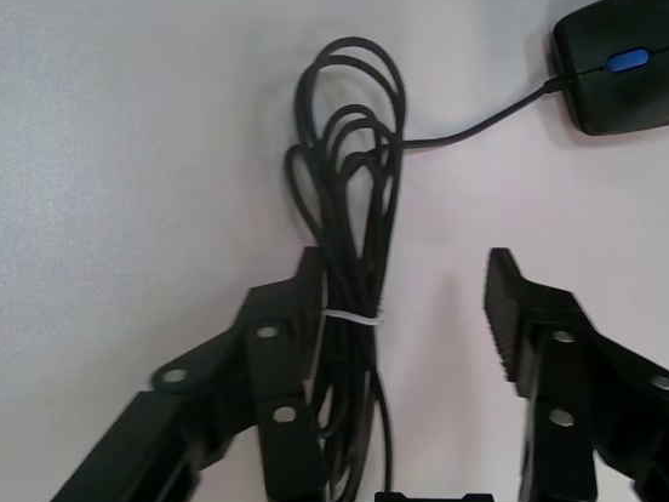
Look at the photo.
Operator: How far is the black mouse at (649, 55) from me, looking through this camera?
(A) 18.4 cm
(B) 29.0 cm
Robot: A
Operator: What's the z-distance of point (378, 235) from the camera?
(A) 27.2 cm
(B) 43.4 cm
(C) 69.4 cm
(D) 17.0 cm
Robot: D
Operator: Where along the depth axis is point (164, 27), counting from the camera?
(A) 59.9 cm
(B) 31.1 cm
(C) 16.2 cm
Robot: C
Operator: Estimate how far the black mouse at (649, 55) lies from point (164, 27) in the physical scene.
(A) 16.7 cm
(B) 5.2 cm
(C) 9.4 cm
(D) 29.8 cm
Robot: A
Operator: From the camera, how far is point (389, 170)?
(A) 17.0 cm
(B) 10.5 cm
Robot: A
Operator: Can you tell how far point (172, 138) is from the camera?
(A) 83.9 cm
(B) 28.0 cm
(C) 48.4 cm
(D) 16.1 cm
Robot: D
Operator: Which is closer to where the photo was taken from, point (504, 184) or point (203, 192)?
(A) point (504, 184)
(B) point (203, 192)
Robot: B
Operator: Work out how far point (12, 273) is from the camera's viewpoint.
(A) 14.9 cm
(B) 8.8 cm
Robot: A
